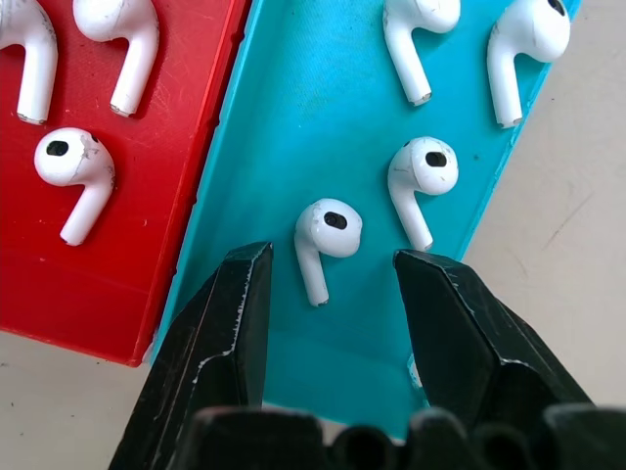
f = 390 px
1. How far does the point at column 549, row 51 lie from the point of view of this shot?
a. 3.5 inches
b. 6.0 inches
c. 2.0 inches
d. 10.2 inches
a
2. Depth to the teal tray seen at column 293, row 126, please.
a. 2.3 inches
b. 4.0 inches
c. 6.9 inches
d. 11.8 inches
b
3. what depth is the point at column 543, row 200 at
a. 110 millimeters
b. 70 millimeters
a
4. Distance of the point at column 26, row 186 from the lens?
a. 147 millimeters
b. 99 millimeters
b
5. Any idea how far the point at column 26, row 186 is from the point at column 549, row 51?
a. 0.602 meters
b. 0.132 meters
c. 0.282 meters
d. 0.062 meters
b
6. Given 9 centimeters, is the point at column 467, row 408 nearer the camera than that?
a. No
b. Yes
b
